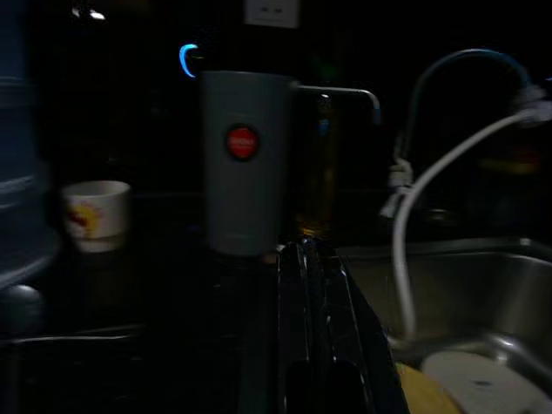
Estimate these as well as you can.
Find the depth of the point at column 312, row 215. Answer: ~22.4 in
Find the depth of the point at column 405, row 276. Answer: ~16.4 in
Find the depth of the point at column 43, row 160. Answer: ~17.0 in
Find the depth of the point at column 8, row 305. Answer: ~13.4 in
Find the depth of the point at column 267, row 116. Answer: ~16.7 in
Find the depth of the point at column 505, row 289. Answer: ~24.1 in
